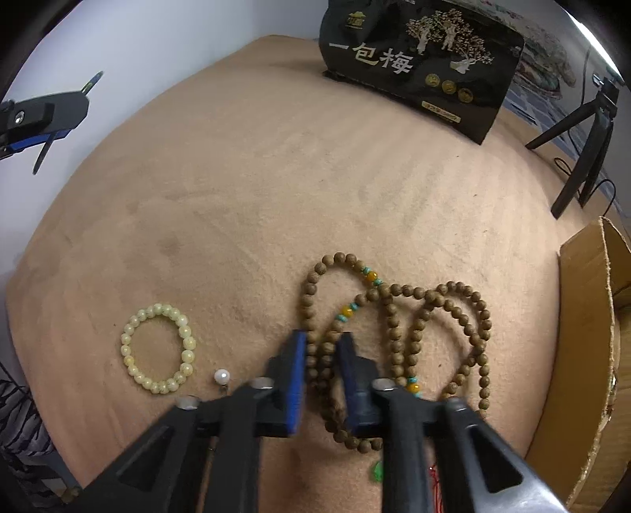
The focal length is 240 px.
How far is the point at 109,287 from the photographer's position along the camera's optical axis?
5.50 inches

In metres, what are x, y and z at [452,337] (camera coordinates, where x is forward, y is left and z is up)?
(0.121, -0.077, -0.036)

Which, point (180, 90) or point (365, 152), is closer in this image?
point (365, 152)

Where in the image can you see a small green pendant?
[378,470]

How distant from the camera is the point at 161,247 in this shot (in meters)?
0.150

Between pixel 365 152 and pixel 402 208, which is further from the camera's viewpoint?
pixel 365 152

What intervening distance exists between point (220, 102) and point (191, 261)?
0.732 ft

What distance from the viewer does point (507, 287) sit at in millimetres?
131

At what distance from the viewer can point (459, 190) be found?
164 millimetres

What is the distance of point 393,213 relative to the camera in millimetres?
154

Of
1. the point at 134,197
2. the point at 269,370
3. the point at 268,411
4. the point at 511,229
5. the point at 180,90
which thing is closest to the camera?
the point at 268,411

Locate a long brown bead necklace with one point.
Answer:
(430,294)

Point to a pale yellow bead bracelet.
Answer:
(158, 347)

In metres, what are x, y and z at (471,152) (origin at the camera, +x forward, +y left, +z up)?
(0.187, -0.156, 0.124)

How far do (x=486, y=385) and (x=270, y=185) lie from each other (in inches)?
7.60

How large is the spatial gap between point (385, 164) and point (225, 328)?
0.165 m

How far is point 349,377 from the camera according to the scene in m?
0.087

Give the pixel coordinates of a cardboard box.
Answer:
(592, 336)

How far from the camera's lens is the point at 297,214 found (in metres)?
0.155

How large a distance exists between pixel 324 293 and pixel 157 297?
4.34 inches

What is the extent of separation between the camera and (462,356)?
11.6 centimetres

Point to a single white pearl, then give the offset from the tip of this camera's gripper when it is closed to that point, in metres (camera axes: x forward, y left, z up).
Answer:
(221, 376), offset (-0.015, 0.052, -0.018)
